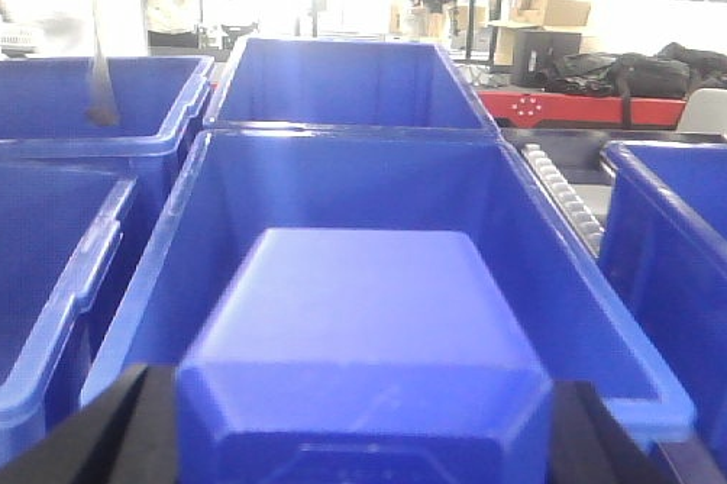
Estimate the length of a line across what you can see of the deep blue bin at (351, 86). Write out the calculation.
Physical size ≈ 33.3 cm
Endpoints: (219, 82), (472, 91)
Size in pixels = sqrt((472 - 219)^2 + (91 - 82)^2) = 253 px
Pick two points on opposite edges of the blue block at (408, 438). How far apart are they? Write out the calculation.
Physical size ≈ 4.2 cm
Endpoints: (179, 436), (546, 440)
Size in pixels = sqrt((546 - 179)^2 + (440 - 436)^2) = 367 px
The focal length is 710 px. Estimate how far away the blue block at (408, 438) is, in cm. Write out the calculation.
Distance = focal length * physical size / size in pixels = 710 * 4.2 / 367 = 8.1 cm
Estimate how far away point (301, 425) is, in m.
0.074
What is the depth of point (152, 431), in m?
0.100
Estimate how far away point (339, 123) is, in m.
1.202
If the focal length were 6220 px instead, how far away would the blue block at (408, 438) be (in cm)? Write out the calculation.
Distance = focal length * physical size / size in pixels = 6220 * 4.2 / 367 = 71.2 cm
